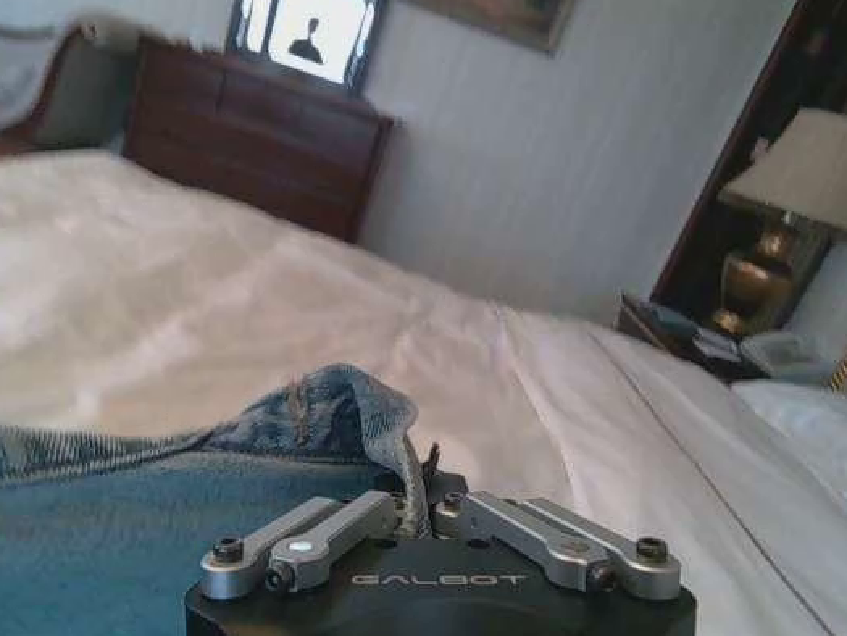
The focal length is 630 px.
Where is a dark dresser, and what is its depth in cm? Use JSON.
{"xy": [241, 131], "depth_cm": 278.0}
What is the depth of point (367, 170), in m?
2.789
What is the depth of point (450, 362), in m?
1.017
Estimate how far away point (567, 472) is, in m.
0.728
